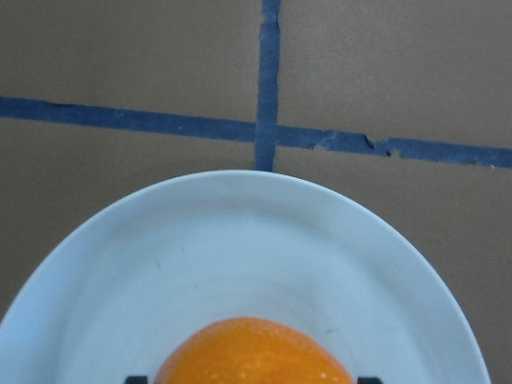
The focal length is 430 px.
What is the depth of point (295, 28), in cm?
21.2
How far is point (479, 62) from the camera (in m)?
0.214
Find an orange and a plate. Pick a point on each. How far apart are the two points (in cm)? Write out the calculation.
Orange: pixel (242, 350), depth ≈ 14.3 cm
Plate: pixel (200, 249), depth ≈ 18.1 cm
Difference across the image ≈ 3.0 cm
Depth difference = 18.1 - 14.3 = 3.8 cm
Distance = √(difference across the image² + depth difference²) = √(3.0² + 3.8²) = 4.8 cm
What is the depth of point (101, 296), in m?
0.174
